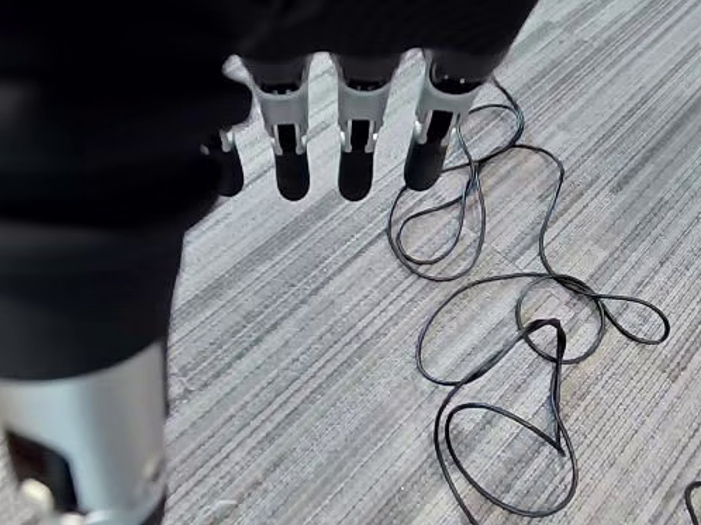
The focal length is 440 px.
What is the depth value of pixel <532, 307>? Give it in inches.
Pixel <532, 307> sits about 24.5 in away.
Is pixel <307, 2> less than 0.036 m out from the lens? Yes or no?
No
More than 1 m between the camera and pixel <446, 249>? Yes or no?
No
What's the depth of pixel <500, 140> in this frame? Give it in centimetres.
Close to 76.7 cm.
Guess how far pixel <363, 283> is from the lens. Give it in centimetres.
Approximately 63.0 cm.
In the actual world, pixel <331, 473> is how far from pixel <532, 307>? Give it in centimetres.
They're about 35.4 cm apart.
